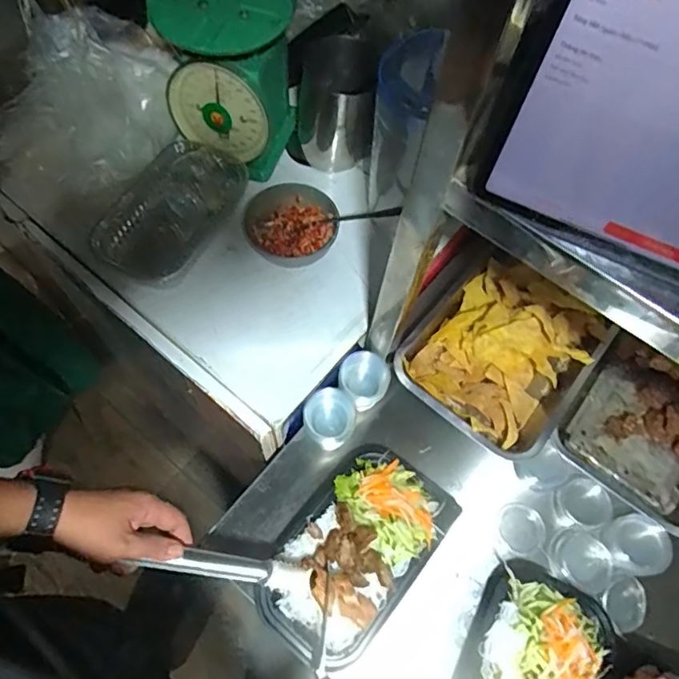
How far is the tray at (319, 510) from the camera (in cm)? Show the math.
Opposite edges: (414, 467), (285, 641)
True span ~ 23.2 cm
Apparent span = sqrt((414 - 285)**2 + (641 - 467)**2) = 217 px
Focal length ~ 530 px
Depth = focal length * true span / apparent span = 530 * 23.2 / 217 = 56.7 cm
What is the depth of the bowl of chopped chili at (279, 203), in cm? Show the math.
Opposite edges: (242, 224), (339, 224)
True span ~ 12.2 cm
Apparent span = 339 - 242 = 97 px
Depth = focal length * true span / apparent span = 530 * 12.2 / 97 = 66.7 cm
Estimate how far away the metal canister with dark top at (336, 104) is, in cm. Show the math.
Opposite edges: (341, 35), (330, 173)
True span ~ 19.0 cm
Apparent span = sqrt((341 - 330)**2 + (173 - 35)**2) = 138 px
Depth = focal length * true span / apparent span = 530 * 19.0 / 138 = 73.0 cm
